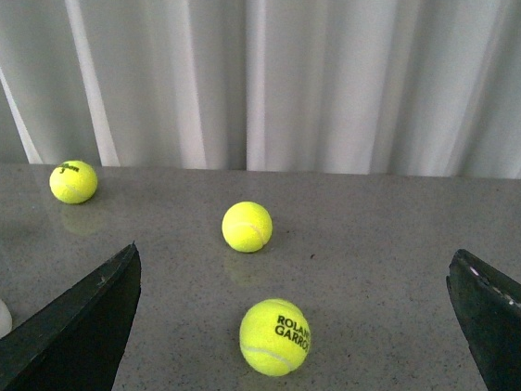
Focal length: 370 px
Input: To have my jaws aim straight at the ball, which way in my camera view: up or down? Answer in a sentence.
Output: In the gripper's camera frame, the direction toward the ball is down.
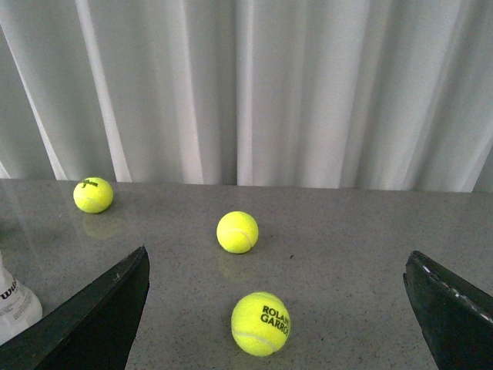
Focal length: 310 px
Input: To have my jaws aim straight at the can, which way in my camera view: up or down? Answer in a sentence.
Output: In the gripper's camera frame, the direction toward the can is down.
